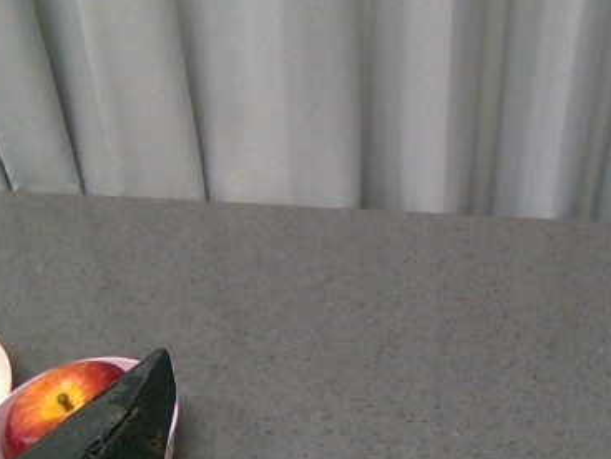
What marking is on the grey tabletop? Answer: fine dark speckles
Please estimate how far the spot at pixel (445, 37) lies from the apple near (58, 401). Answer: 45.3 cm
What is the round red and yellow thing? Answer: an apple
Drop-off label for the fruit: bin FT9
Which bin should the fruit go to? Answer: bin FT9
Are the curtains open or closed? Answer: closed
